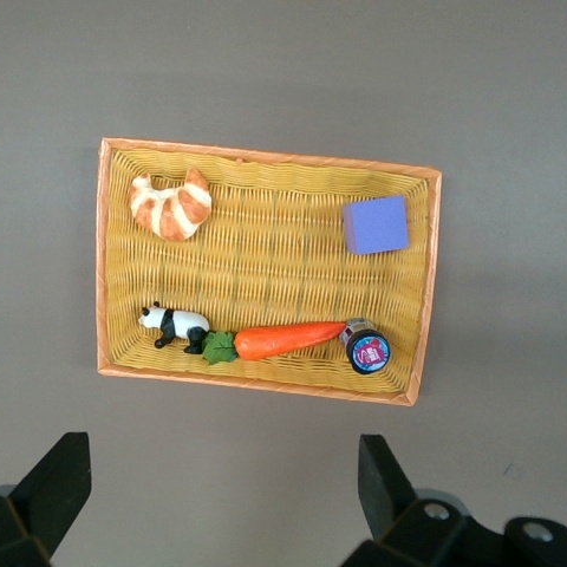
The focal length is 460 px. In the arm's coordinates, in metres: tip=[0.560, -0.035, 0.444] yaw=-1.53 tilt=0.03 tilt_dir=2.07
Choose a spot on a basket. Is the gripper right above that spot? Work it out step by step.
Basket: at (268, 260)
Going straight down, the gripper lands at: (256, 301)
Offset right in the picture ≈ 0.017 m
Offset up in the picture ≈ 0.053 m
Picture right, in the arm's axes = (cos(yaw), sin(yaw)) = (cos(-1.53), sin(-1.53)) = (0.041, -0.999)
Picture up, in the arm's axes = (-sin(yaw), cos(yaw)) = (0.999, 0.041)
Move = offset right × picture right + offset up × picture up = 0.017 × (0.041, -0.999) + 0.053 × (0.999, 0.041) = (0.054, -0.015) m
New position = tip + move = (0.560, -0.035) + (0.054, -0.015) = (0.614, -0.050) m
Distance to move = √(0.054² + (-0.015)²) = 0.056 m
Lined up (within 0.02 m)? 0.056 ≥ 0.02, so no
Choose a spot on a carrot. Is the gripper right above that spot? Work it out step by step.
Carrot: at (255, 343)
Going straight down, the gripper lands at: (256, 301)
Offset right in the picture ≈ -0.001 m
Offset up in the picture ≈ -0.050 m
Picture right, in the arm's axes = (cos(yaw), sin(yaw)) = (cos(-1.53), sin(-1.53)) = (0.041, -0.999)
Picture up, in the arm's axes = (-sin(yaw), cos(yaw)) = (0.999, 0.041)
Move = offset right × picture right + offset up × picture up = -0.001 × (0.041, -0.999) + (-0.050) × (0.999, 0.041) = (-0.050, -0.001) m
New position = tip + move = (0.560, -0.035) + (-0.050, -0.001) = (0.510, -0.036) m
Distance to move = √((-0.050)² + (-0.001)²) = 0.050 m
Lined up (within 0.02 m)? 0.050 ≥ 0.02, so no
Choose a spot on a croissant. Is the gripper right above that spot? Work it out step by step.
Croissant: at (174, 212)
Going straight down, the gripper lands at: (256, 301)
Offset right in the picture ≈ -0.094 m
Offset up in the picture ≈ 0.116 m
Picture right, in the arm's axes = (cos(yaw), sin(yaw)) = (cos(-1.53), sin(-1.53)) = (0.041, -0.999)
Picture up, in the arm's axes = (-sin(yaw), cos(yaw)) = (0.999, 0.041)
Move = offset right × picture right + offset up × picture up = -0.094 × (0.041, -0.999) + 0.116 × (0.999, 0.041) = (0.112, 0.099) m
New position = tip + move = (0.560, -0.035) + (0.112, 0.099) = (0.672, 0.064) m
Distance to move = √(0.112² + 0.099²) = 0.149 m
Lined up (within 0.02 m)? 0.149 ≥ 0.02, so no
